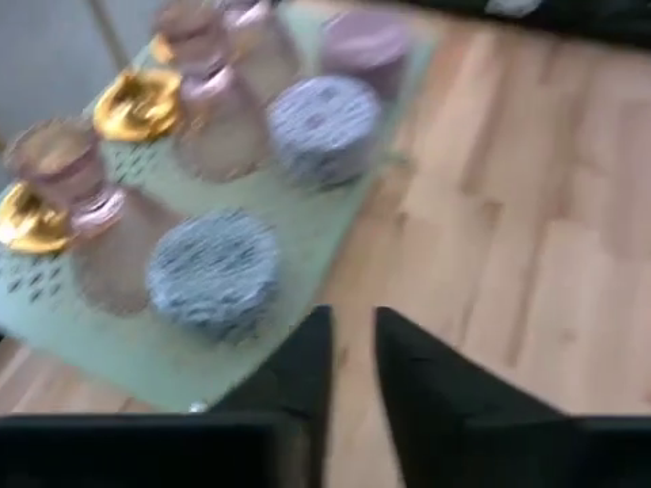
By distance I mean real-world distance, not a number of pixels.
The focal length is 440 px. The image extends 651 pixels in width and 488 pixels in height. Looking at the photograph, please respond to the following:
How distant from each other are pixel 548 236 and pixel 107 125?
0.391 m

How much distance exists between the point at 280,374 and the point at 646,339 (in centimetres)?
40.7

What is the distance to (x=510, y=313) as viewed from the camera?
0.377 metres

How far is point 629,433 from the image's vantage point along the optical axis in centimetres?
3.6

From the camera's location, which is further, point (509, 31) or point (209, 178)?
point (509, 31)

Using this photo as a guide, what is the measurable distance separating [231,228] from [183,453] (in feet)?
0.728

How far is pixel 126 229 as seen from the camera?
0.845ft

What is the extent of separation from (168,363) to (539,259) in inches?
13.12

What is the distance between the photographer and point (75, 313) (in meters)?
0.251

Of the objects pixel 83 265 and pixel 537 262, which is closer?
pixel 83 265

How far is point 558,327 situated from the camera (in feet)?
1.214

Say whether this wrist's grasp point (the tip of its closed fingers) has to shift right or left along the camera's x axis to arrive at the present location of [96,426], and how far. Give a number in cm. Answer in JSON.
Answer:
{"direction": "left", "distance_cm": 2.6}

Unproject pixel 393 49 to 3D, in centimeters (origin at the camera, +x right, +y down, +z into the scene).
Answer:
(4.8, -13.8, 31.3)

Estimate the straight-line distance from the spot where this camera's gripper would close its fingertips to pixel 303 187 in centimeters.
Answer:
17.5

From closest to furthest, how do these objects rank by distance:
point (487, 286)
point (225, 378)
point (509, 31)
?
point (225, 378) → point (487, 286) → point (509, 31)

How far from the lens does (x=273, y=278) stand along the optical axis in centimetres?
23.8

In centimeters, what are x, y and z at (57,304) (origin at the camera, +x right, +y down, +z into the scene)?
(-15.9, 3.6, 25.4)

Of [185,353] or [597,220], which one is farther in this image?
[597,220]

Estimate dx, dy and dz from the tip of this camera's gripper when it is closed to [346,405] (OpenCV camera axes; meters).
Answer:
(0.009, 0.105, 0.228)

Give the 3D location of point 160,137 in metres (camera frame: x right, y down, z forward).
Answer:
(-0.114, -0.073, 0.299)

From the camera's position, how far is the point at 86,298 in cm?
25.4

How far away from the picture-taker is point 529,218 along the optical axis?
43.2 cm

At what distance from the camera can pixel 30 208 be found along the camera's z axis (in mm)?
280

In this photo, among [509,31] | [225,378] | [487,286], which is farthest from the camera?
[509,31]

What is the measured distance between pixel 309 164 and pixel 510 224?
250mm

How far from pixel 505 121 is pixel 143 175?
0.401 metres

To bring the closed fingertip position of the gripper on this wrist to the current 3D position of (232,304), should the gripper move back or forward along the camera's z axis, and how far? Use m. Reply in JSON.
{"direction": "forward", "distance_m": 0.122}
